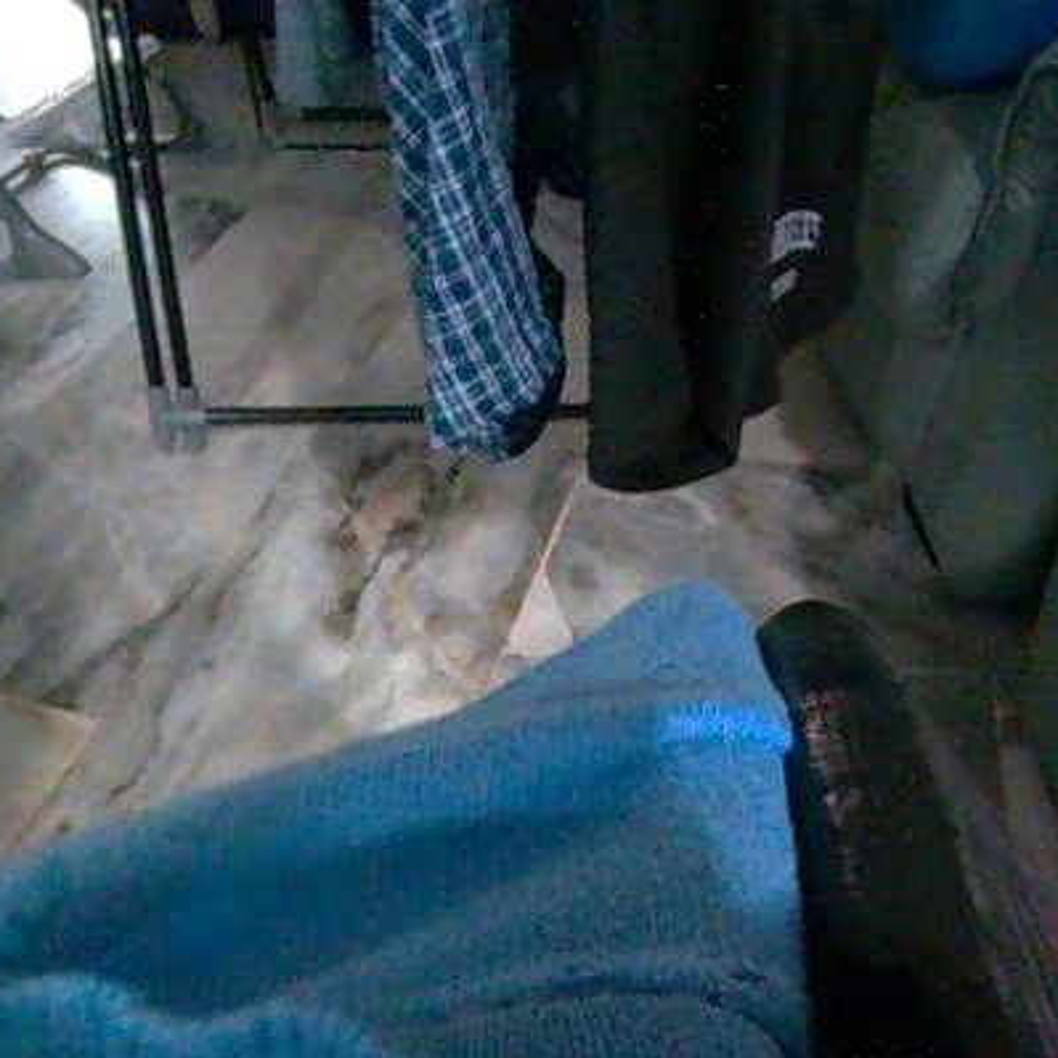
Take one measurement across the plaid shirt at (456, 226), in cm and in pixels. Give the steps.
Physical span ~ 6.2 cm
Edge pixels: (403, 234), (521, 218)
Apparent span = sqrt((521 - 403)**2 + (234 - 218)**2) = 119 px
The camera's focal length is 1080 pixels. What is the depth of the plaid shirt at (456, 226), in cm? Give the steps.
Depth = focal length * physical span / apparent span = 1080 * 6.2 / 119 = 56.3 cm
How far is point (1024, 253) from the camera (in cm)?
84.8
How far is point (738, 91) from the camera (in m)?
0.539
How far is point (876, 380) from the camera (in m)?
1.111
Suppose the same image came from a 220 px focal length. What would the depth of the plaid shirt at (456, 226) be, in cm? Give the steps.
Depth = focal length * physical span / apparent span = 220 * 6.2 / 119 = 11.5 cm
